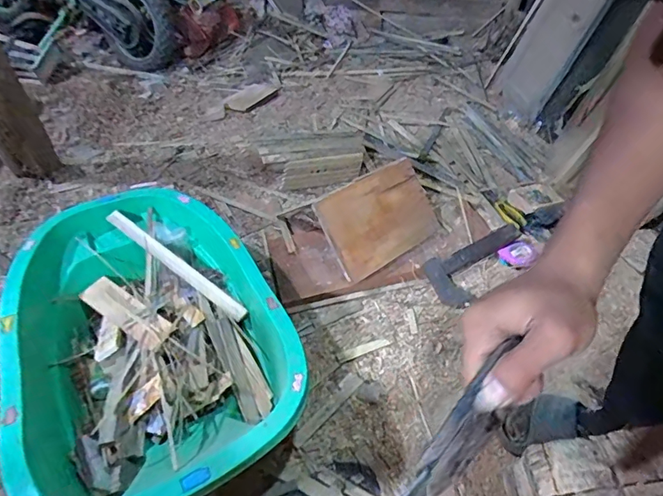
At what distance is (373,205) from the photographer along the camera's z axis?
105.8cm

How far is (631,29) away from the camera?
1155 millimetres

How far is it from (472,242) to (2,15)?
2070mm

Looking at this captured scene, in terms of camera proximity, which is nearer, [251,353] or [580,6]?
[251,353]

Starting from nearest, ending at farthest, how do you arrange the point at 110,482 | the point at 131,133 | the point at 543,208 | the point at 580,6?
the point at 110,482 → the point at 543,208 → the point at 580,6 → the point at 131,133

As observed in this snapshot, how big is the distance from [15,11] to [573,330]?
2465 mm

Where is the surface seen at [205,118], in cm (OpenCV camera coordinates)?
(-44.1, -46.1, 167.6)

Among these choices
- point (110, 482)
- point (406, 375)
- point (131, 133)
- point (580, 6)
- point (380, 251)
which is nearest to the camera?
point (110, 482)

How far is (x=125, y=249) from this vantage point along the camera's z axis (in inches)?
41.66

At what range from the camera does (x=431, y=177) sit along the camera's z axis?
1355 millimetres

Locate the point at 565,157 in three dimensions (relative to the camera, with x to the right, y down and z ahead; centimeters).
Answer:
(68.2, -26.2, 128.5)

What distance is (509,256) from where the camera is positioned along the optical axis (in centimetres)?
109.1

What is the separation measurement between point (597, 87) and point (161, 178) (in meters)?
1.289

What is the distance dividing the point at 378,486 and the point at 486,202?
0.777m

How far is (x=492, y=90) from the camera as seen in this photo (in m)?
1.798

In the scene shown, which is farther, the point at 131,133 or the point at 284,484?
the point at 131,133

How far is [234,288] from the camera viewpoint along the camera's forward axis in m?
0.983

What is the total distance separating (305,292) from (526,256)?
0.530 m

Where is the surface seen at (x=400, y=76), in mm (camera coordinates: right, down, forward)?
(303, -749, 1970)

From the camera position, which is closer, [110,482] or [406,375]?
[110,482]

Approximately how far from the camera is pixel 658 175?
12.49 inches

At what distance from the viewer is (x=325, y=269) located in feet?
3.602

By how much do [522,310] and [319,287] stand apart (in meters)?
0.787
